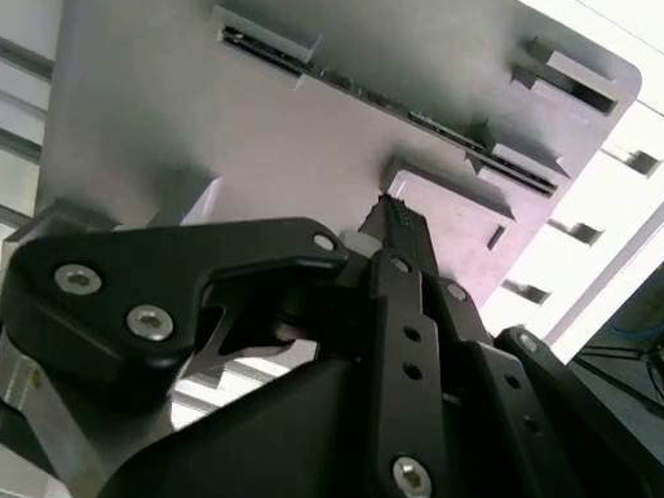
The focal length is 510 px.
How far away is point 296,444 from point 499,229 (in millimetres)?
172

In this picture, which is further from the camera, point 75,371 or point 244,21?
point 244,21

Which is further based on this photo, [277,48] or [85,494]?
[277,48]

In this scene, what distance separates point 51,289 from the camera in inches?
2.92

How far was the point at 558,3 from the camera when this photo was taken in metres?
0.188

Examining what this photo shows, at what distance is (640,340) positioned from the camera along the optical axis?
125.6 centimetres

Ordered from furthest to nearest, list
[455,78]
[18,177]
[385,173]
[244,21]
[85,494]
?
[18,177]
[385,173]
[455,78]
[244,21]
[85,494]

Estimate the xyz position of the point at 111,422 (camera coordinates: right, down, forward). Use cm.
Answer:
(-3.1, 2.4, 7.3)

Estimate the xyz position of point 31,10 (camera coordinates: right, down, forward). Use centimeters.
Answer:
(-11.8, -9.4, 20.8)

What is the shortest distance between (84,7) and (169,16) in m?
0.033

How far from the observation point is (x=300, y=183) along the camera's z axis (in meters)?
0.228

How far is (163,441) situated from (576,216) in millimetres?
219

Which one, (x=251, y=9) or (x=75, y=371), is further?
(x=251, y=9)

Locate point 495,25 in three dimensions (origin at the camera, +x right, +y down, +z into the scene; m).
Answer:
(0.061, -0.084, 0.191)

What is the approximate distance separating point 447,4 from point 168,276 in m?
0.156

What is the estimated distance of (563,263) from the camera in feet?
0.804

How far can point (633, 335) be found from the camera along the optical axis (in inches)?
49.35

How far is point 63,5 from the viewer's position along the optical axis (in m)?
0.202

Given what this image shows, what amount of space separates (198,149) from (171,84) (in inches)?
1.10

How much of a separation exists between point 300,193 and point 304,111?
0.036 m

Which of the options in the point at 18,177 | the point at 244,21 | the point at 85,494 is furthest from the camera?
the point at 18,177

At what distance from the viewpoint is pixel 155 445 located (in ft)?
0.211

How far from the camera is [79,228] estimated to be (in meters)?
0.238
